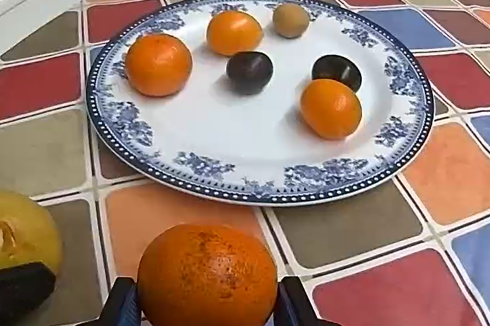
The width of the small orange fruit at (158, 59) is 3.9 centimeters.
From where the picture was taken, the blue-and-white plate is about 22.2 centimeters away.
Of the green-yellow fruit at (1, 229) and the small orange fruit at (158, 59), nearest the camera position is the green-yellow fruit.
